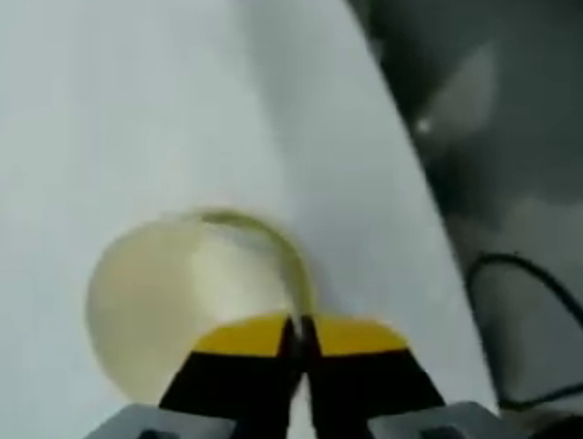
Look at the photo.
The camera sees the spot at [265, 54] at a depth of 248mm.
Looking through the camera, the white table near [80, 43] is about 256mm away.
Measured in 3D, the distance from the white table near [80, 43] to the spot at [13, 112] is 82mm.
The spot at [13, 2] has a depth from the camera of 263mm.
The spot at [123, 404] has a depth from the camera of 244mm.
